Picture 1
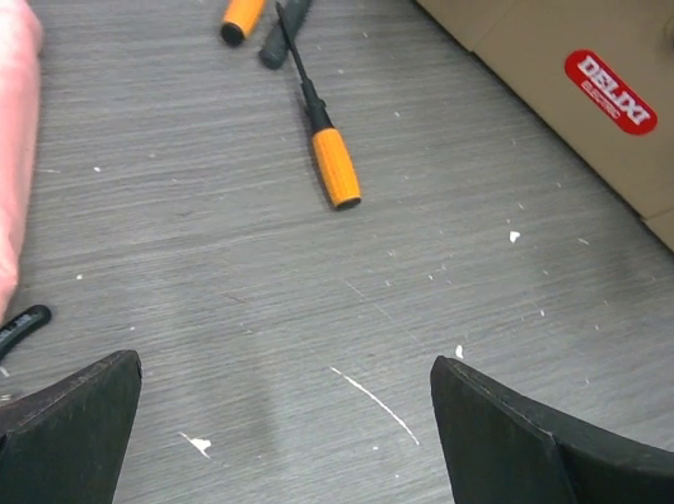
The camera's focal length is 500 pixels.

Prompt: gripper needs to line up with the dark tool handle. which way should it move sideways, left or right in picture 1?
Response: left

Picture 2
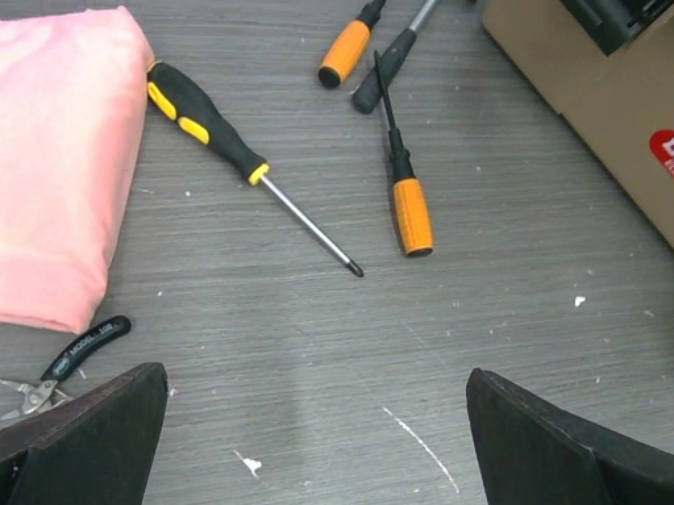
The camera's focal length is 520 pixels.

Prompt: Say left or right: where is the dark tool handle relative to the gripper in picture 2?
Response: left

